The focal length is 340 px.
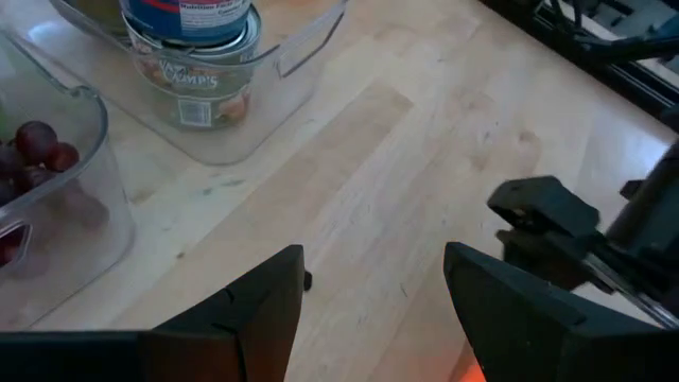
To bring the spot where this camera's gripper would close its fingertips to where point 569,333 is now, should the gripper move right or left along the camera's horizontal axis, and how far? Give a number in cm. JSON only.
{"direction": "right", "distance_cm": 2.7}

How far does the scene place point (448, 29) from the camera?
0.451 meters

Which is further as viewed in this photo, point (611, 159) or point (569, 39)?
point (569, 39)

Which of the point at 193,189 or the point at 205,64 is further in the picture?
the point at 193,189

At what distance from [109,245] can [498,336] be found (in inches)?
8.73

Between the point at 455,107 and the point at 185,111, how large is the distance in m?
0.270

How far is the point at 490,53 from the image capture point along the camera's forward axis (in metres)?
0.452

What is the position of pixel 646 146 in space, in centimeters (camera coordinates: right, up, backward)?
(40.3, 6.3, -45.0)

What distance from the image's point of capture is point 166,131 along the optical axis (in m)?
0.259

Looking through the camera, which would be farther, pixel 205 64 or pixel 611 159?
pixel 611 159

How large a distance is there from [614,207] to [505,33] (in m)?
0.281

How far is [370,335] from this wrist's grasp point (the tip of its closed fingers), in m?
0.141

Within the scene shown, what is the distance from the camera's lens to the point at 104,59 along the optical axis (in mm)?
274

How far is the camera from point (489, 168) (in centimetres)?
34.1

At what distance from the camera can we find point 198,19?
195mm

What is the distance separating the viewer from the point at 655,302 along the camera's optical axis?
18.2cm

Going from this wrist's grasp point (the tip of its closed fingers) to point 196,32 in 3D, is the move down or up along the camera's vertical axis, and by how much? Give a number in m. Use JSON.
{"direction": "up", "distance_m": 0.115}

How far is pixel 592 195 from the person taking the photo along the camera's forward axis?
1.206ft

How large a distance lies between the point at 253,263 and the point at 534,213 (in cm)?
17.3

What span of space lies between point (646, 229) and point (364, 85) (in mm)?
253

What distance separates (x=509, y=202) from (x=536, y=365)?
14.3cm

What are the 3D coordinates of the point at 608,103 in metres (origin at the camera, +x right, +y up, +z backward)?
(0.374, 0.128, -0.477)

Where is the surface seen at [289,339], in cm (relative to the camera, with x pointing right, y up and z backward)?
(-1.4, -3.7, -8.7)

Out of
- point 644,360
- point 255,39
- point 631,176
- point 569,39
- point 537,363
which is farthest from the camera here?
point 569,39

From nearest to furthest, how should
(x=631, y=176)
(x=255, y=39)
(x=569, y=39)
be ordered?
(x=255, y=39)
(x=631, y=176)
(x=569, y=39)

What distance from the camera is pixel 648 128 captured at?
474 millimetres

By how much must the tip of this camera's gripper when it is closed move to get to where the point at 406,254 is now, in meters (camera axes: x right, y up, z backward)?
(0.040, -0.027, -0.157)
